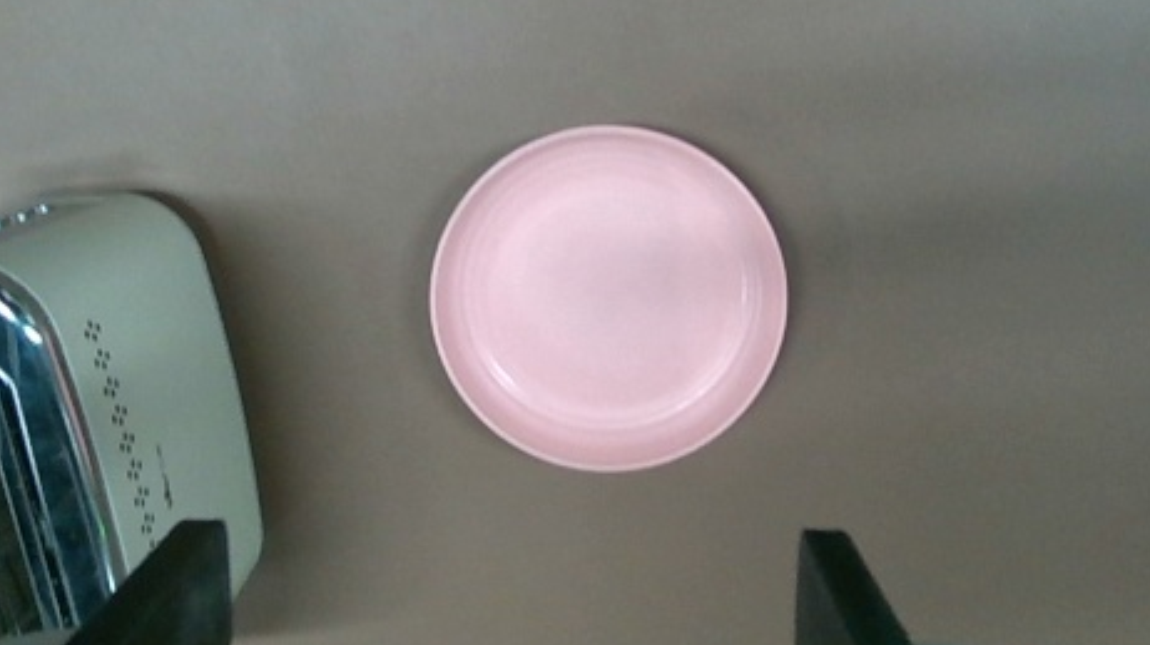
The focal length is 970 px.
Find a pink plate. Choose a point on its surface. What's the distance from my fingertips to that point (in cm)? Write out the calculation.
Where the fingertips would meet: pixel (514, 582), depth: about 16.4 cm
Pink plate: pixel (608, 297), depth: about 55.5 cm
Forward = object depth - fingertip depth = 55.5 - 16.4 = 39.1 cm
Right of the fingertips: about 2.9 cm
Down from the fingertips: about -1.6 cm
Total distance = sqrt(forward^2 + right^2 + down^2) = sqrt(39.1^2 + 2.9^2 + (-1.6)^2) = 39.2 cm
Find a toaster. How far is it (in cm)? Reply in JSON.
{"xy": [36, 407], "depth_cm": 39.1}
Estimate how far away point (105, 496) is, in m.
0.41
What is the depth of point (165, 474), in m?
0.46
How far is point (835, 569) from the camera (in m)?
0.14
